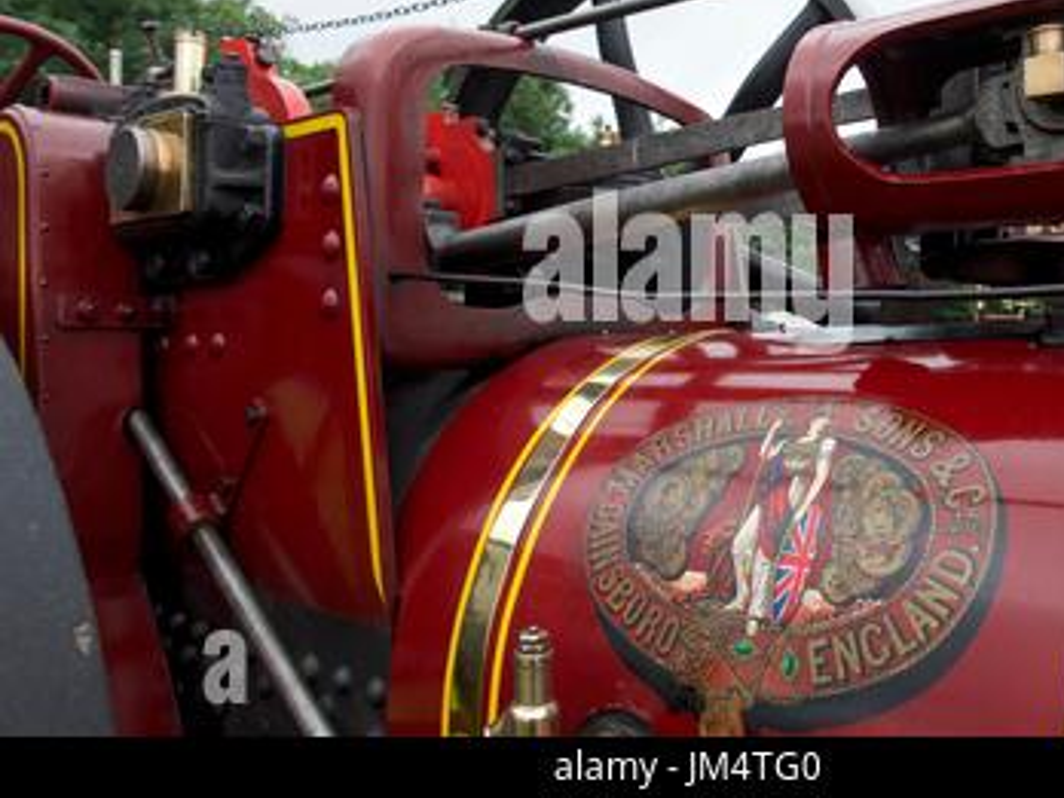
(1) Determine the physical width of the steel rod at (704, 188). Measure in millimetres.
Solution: 39 millimetres.
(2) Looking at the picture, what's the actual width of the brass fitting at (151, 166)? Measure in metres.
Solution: 0.093 metres.
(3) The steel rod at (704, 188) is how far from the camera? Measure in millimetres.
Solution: 1910 millimetres.
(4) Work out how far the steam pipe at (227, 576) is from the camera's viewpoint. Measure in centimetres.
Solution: 185.0 centimetres.
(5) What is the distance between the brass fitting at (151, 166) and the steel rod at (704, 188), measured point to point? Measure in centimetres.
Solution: 58.1 centimetres.
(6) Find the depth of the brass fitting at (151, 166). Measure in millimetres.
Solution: 1887 millimetres.
